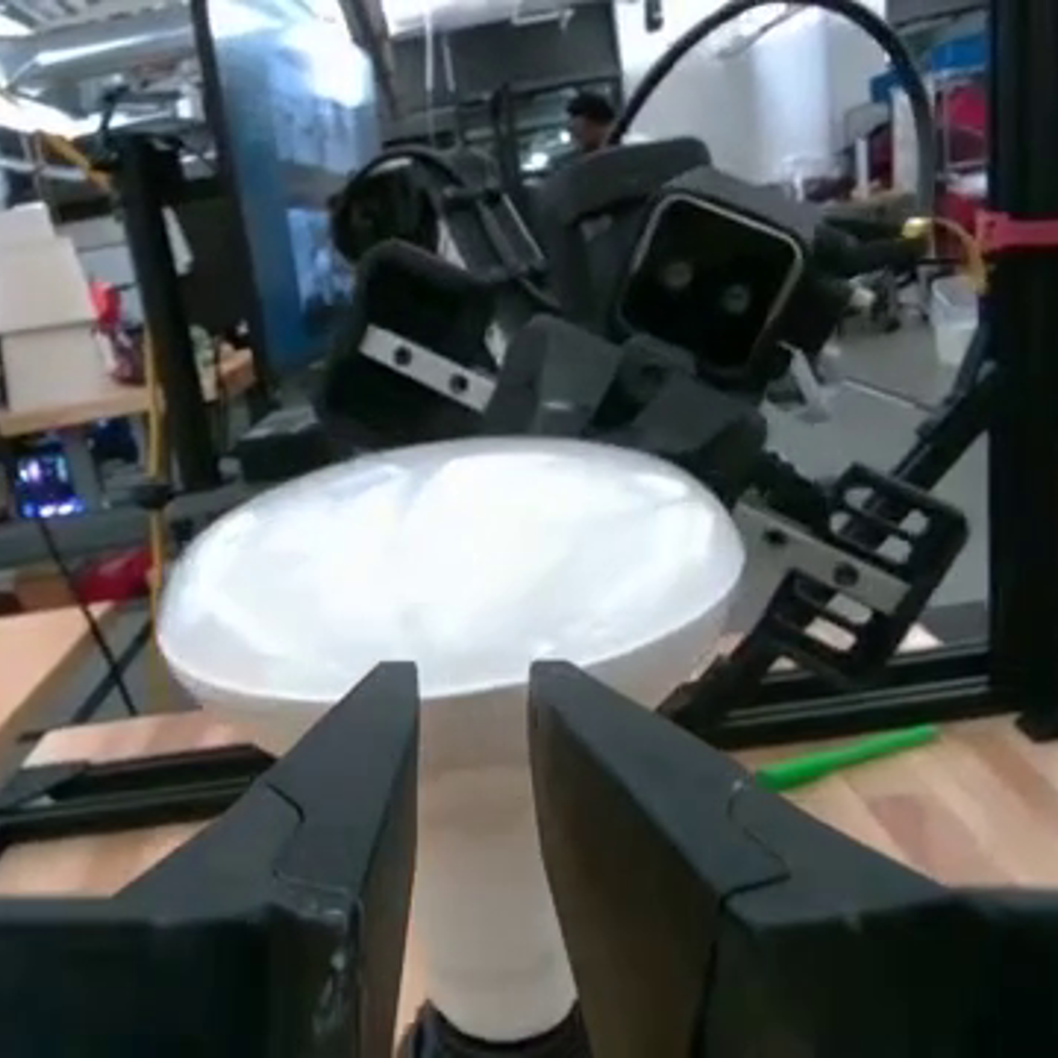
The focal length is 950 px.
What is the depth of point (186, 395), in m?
1.013
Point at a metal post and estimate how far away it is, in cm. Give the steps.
Pixel: (151, 163)
Opposite edges: (145, 136), (187, 489)
Apparent span = √((187 − 145)² + (489 − 136)²) = 355 px
Real span ≈ 37.2 cm
Depth = focal length × real span ÷ apparent span = 950 × 37.2 ÷ 355 = 99.5 cm
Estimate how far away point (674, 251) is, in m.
0.300
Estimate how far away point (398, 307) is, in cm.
32.6
